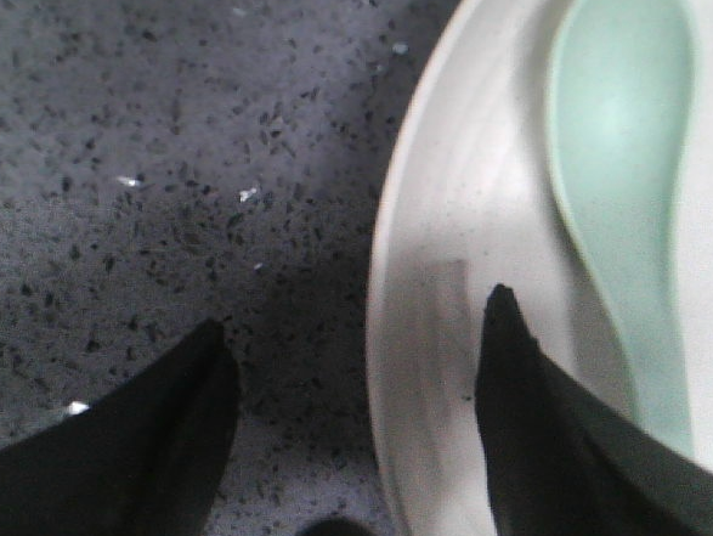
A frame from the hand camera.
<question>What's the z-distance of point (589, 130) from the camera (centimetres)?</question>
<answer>13.0 cm</answer>
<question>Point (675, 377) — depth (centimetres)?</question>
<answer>15.1 cm</answer>
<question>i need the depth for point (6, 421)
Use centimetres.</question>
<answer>12.9 cm</answer>
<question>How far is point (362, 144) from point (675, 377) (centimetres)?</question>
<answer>9.8 cm</answer>
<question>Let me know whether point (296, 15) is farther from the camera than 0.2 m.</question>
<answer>no</answer>
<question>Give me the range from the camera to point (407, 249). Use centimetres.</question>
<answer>12.2 cm</answer>
